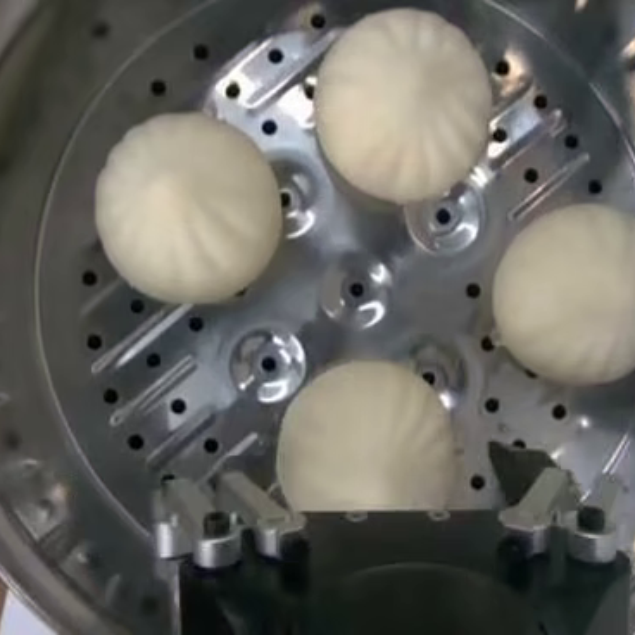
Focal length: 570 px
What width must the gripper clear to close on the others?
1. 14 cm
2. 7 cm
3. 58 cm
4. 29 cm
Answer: 2.
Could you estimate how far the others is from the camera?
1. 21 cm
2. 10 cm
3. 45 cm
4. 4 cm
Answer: 1.
